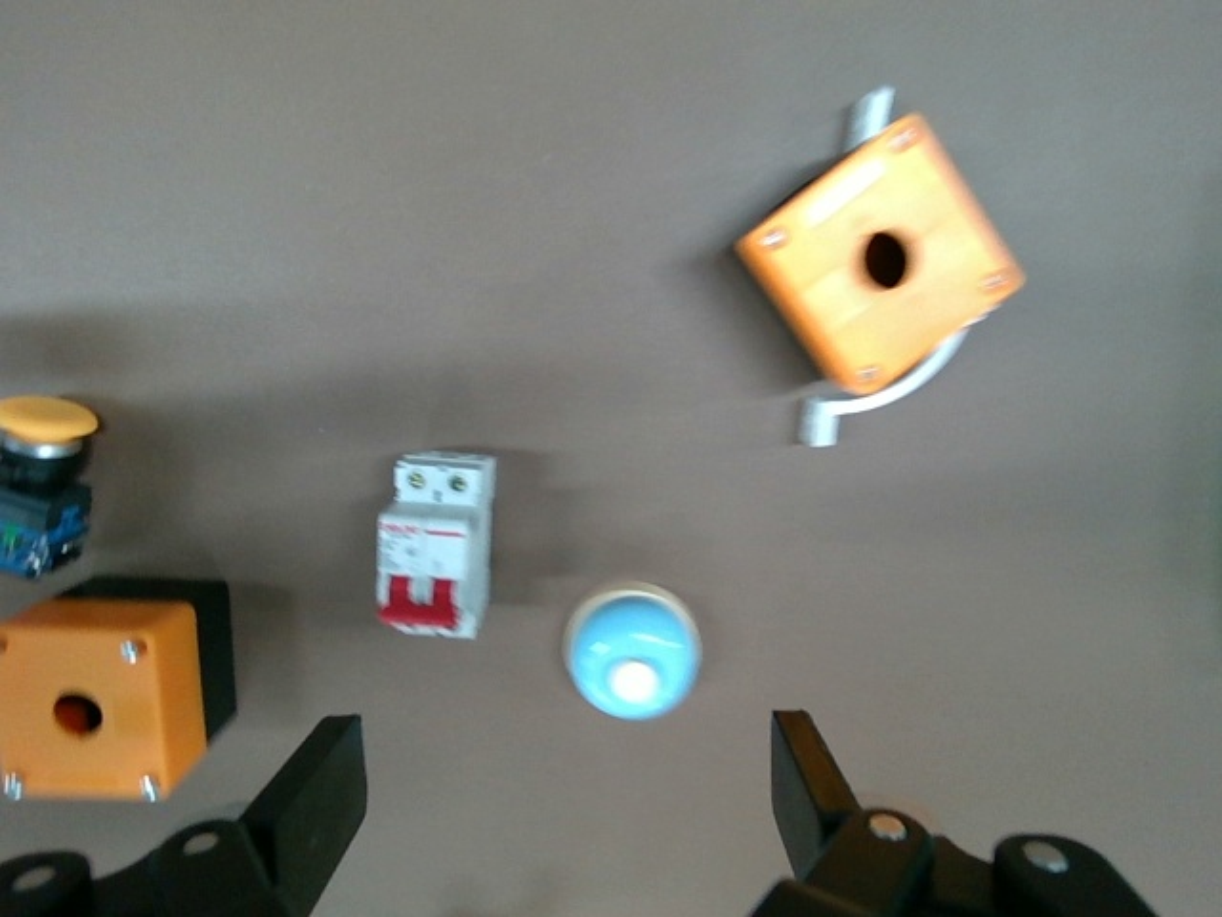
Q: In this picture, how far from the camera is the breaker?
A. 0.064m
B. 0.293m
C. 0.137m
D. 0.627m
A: B. 0.293m
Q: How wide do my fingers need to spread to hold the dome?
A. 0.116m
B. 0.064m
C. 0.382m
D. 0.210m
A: B. 0.064m
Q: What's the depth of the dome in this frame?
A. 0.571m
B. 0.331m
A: B. 0.331m
